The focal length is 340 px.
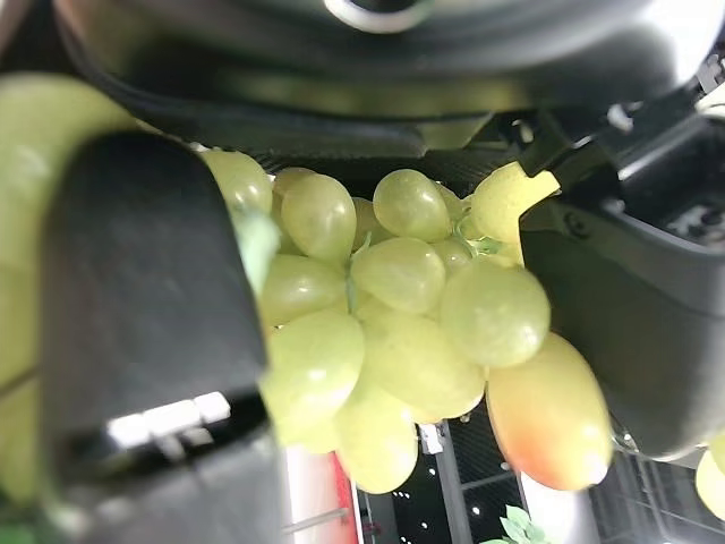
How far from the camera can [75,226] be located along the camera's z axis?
49mm

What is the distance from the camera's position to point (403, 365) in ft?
0.304

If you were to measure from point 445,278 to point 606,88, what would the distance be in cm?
5.2

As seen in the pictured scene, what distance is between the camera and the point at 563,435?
70mm

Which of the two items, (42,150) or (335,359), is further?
(335,359)

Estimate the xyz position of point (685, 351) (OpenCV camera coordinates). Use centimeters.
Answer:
(5.4, 1.2, 6.0)

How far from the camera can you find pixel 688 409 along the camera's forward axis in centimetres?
6.6

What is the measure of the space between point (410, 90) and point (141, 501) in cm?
6.9

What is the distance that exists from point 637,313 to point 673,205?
1.9 centimetres

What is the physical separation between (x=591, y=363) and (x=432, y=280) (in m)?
0.040

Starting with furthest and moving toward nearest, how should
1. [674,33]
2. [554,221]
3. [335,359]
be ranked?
[335,359], [554,221], [674,33]

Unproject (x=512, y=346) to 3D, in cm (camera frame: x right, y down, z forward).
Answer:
(2.8, 1.3, 7.1)

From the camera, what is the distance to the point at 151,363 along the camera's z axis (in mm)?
48

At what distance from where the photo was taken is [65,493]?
0.043m

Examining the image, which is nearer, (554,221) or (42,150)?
(42,150)

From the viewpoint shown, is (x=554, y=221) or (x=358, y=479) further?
(x=358, y=479)

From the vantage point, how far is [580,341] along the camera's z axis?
0.073m

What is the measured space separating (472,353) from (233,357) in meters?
0.050

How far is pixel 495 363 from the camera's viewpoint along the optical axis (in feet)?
0.249

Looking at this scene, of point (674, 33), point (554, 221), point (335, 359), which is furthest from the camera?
point (335, 359)

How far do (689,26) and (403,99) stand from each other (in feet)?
0.125

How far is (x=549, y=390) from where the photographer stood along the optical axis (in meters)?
0.071

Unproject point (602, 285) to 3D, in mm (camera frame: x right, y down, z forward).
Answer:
(41, 0, 64)
